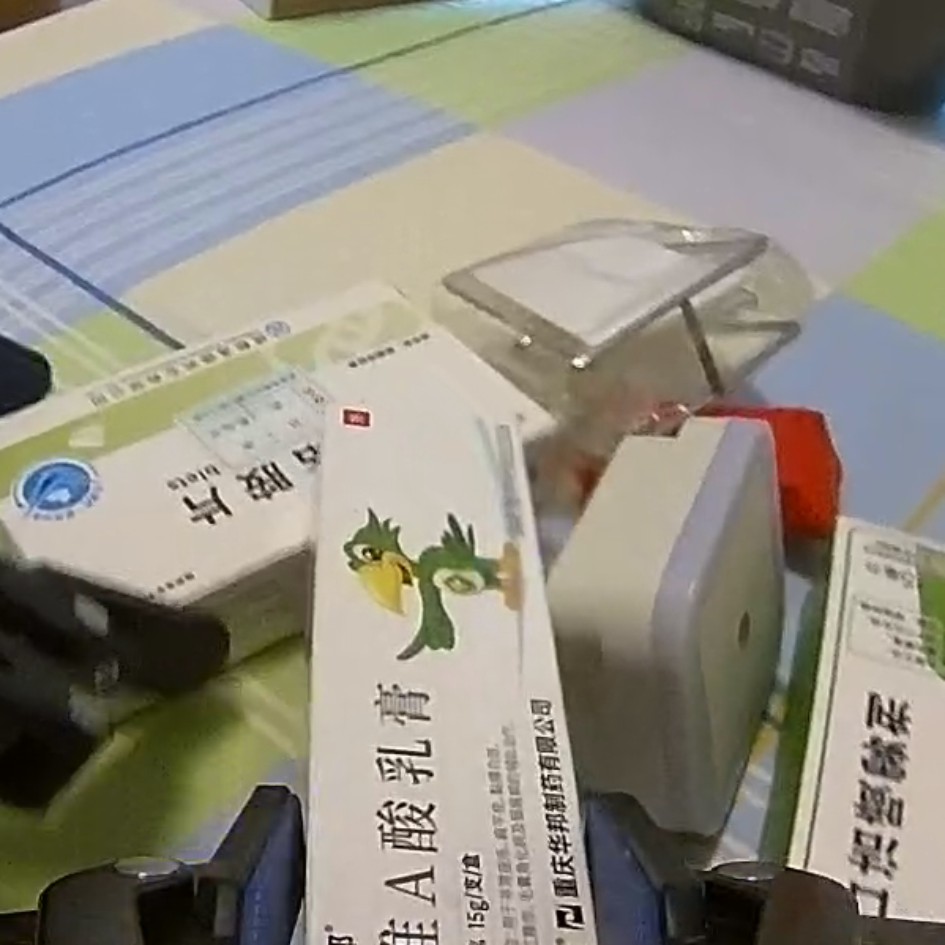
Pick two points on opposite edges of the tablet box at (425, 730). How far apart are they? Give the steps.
Real size ≈ 3.1 cm
Edge pixels: (310, 729), (567, 732)
Apparent size = √((567 - 310)² + (732 - 729)²) = 257 px
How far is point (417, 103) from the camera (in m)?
0.437
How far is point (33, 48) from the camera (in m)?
0.455
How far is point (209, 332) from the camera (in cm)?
32.2
